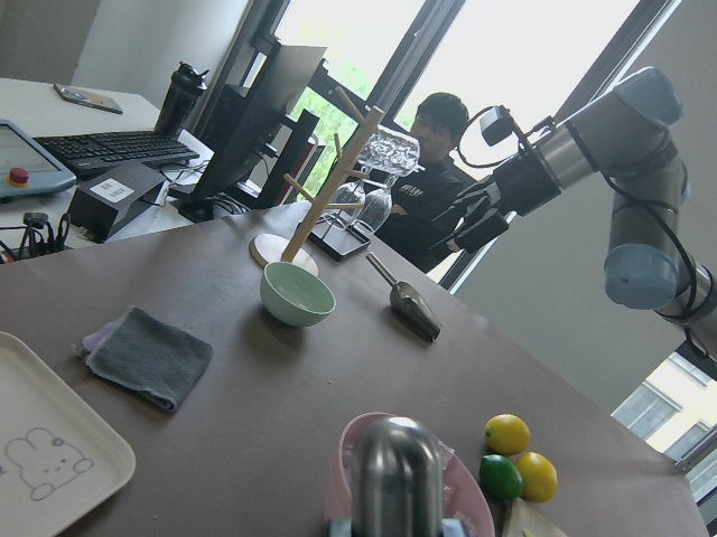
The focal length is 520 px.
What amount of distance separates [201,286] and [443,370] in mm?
424

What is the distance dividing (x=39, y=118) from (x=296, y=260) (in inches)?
23.80

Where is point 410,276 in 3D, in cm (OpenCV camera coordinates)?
(10.9, 1.1, 110.8)

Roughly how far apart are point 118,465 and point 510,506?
0.48 meters

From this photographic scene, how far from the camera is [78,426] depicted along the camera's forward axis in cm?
48.4

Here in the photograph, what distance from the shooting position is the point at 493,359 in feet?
3.33

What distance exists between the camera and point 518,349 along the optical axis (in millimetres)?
1105

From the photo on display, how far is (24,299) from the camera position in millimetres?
566

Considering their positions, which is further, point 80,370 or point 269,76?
point 269,76

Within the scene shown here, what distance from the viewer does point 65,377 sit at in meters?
0.52

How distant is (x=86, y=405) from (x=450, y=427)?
49.7 centimetres

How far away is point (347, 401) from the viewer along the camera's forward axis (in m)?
0.71

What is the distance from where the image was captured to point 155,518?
45.6 centimetres

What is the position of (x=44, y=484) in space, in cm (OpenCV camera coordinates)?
(-26.1, 17.7, 43.0)

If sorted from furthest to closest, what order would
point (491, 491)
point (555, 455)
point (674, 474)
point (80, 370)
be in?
point (674, 474) → point (555, 455) → point (491, 491) → point (80, 370)

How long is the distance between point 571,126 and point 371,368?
0.43 m

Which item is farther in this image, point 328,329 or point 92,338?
point 328,329

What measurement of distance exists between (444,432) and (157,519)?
1.406ft

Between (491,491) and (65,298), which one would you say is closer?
(65,298)

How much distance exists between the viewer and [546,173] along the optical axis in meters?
0.66

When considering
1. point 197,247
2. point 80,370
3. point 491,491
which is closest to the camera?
point 80,370

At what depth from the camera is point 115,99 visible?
4.188ft

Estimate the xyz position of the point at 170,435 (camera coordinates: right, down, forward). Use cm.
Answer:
(-19.0, 16.6, 52.7)
